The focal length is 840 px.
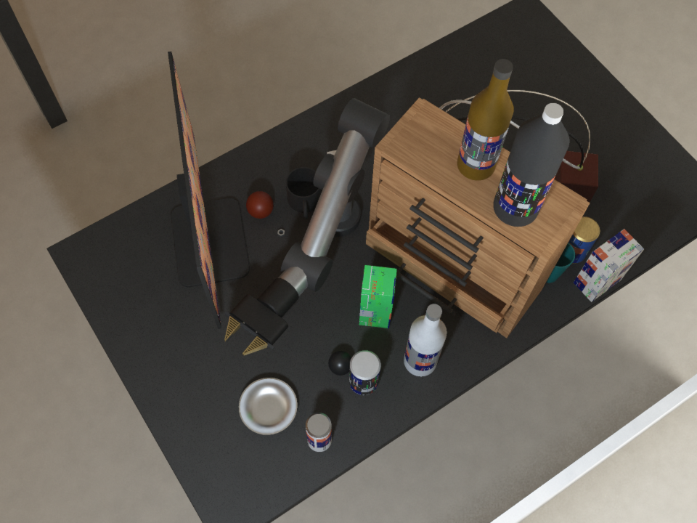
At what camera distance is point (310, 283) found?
186.2 cm

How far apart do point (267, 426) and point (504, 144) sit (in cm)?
93.9

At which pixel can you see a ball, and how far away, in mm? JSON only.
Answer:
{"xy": [259, 205], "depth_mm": 2021}

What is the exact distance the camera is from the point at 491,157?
5.155 feet

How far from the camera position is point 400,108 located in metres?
2.222

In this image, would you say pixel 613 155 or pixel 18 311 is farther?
pixel 18 311

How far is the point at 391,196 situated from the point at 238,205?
0.485 m

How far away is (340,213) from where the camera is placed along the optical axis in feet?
6.141

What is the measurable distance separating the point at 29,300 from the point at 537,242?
195.7 cm

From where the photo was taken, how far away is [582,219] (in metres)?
1.948

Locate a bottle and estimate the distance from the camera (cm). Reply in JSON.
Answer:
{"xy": [486, 126], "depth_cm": 147.5}

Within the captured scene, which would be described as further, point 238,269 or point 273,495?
point 238,269

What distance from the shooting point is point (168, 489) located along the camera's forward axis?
2.624 metres

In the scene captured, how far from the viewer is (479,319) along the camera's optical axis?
185.1 centimetres

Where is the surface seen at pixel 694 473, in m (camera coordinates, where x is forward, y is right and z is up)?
(2.668, 1.095, -0.670)

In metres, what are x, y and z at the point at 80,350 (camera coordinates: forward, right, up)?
(2.814, -0.895, -0.297)

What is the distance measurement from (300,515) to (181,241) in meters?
1.033

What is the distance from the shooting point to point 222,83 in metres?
3.291

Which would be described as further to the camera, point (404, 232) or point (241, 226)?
point (241, 226)
